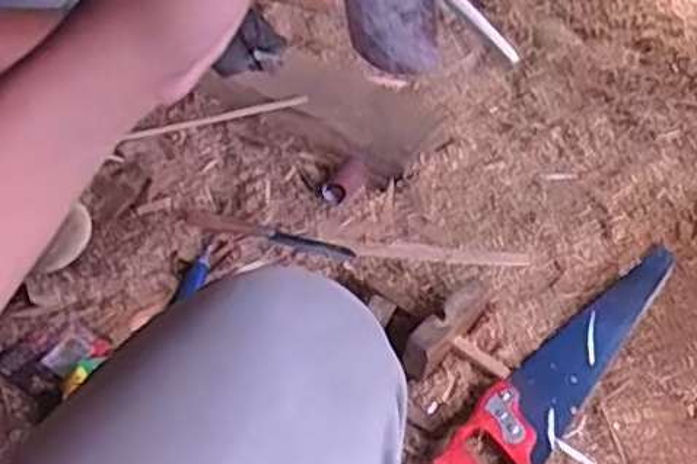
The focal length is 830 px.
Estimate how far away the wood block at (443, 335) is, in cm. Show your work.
Edge pixels: (483, 282), (406, 374)
Physical size ≈ 13.4 cm
Size in the image = √((483 - 406)² + (374 - 282)²) = 120 px
Distance from the camera = focal length · physical size / size in the image = 830 · 13.4 / 120 = 92.7 cm
